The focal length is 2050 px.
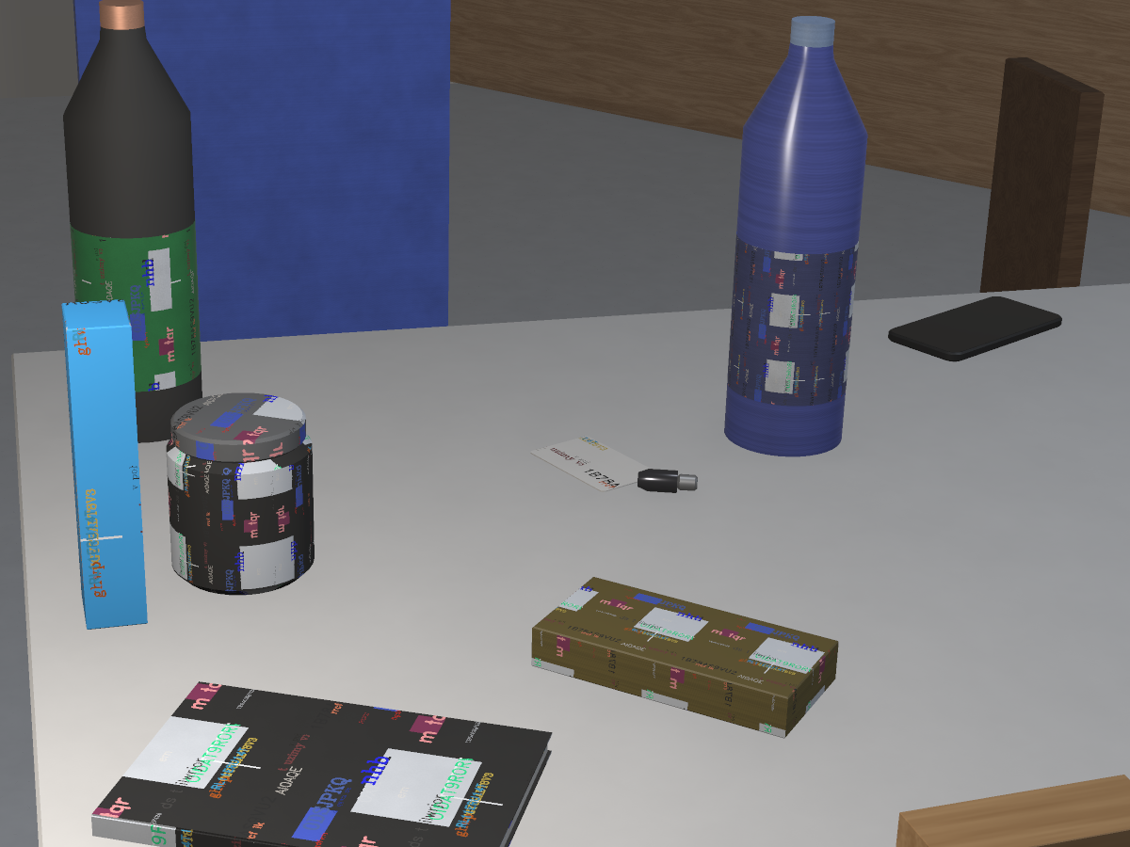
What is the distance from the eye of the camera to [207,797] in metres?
1.036

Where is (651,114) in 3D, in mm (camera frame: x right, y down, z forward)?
(234, -839, 5554)

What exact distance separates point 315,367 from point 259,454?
41.0 cm

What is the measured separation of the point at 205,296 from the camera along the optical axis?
285.9 cm

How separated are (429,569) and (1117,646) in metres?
0.429

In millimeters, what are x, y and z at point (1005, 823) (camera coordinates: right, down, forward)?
(206, 187, 959)

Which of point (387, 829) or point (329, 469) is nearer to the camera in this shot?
point (387, 829)

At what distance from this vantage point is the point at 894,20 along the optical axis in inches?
198.52

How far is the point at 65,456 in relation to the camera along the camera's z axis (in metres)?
1.460

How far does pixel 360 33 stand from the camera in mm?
2777

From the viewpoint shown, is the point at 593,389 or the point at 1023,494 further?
the point at 593,389

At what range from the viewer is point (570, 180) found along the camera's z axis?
4.989 meters

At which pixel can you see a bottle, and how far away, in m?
(796,254), 1.439 m

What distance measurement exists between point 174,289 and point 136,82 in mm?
149

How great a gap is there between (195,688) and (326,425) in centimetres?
41.7

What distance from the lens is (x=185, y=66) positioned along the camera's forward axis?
273.2cm

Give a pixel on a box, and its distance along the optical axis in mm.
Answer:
(105, 462), 1186 mm

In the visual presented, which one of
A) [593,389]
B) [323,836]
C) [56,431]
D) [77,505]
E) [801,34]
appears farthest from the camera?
[593,389]

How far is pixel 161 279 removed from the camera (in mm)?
1448
